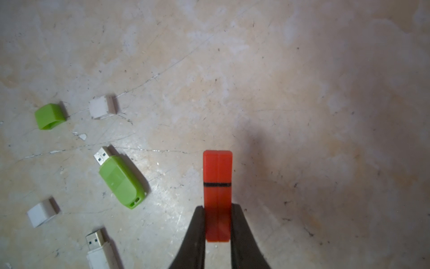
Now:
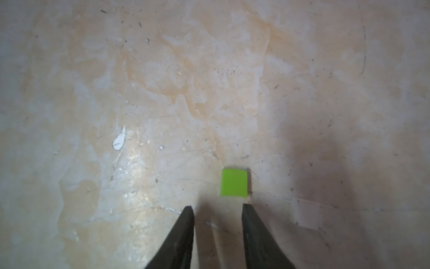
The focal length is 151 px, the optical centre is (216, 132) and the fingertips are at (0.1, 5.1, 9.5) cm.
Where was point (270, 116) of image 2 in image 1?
[60, 52]
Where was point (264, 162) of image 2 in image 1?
[69, 90]
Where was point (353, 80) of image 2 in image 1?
out of view
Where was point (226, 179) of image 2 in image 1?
[38, 118]
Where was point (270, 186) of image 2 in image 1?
[79, 104]
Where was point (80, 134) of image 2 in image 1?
out of view
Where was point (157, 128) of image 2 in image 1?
out of view
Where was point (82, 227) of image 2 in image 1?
out of view
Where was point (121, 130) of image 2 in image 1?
out of view
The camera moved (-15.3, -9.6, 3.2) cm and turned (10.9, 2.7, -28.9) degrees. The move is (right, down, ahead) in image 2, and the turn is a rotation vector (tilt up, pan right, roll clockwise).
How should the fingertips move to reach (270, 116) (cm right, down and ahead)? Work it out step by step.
Same point in image 1: (60, 52)
Lens distortion: small
Corrected for the turn = (60, 52) rotated by (-10.9, -2.7, 28.9) degrees = (113, 23)
Parallax in x = 113 − 270 = -157 px
Pixels from centre = 113 − 216 = -103 px
Depth = (focal length × move right − pixels from centre × move ahead) / parallax = (151 × (-15.3) − (-103) × 3.2) / (-157) = (-2310.3 − (-329.6)) / (-157) = -1980.7 / (-157) = 12.6 cm
Right of the camera = (x − centre x) × depth / focal length = (270 − 216) × 12.6 / 151 = 4.5 cm
Down from the camera = (y − centre y) × depth / focal length = (116 − 132) × 12.6 / 151 = -1.3 cm
From the fingertips = (right, down, depth) − fingertips = (4.5, -1.3, 12.6) − (0.1, 5.1, 9.5) = (4.4, -6.4, 3.1) cm
If I closed now, would that point be between the fingertips? no
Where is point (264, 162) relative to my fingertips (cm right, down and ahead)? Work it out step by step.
Same point in image 1: (69, 90)
Lens distortion: small
Corrected for the turn = (69, 90) rotated by (-10.9, -2.7, 28.9) degrees = (98, 53)
Parallax in x = 98 − 264 = -166 px
Pixels from centre = 98 − 216 = -118 px
Depth = (focal length × move right − pixels from centre × move ahead) / parallax = (151 × (-15.3) − (-118) × 3.2) / (-166) = (-2310.3 − (-377.6)) / (-166) = -1932.7 / (-166) = 11.6 cm
Right of the camera = (x − centre x) × depth / focal length = (264 − 216) × 11.6 / 151 = 3.7 cm
Down from the camera = (y − centre y) × depth / focal length = (162 − 132) × 11.6 / 151 = 2.3 cm
From the fingertips = (right, down, depth) − fingertips = (3.7, 2.3, 11.6) − (0.1, 5.1, 9.5) = (3.6, -2.8, 2.1) cm
If I closed now, would that point be between the fingertips? no
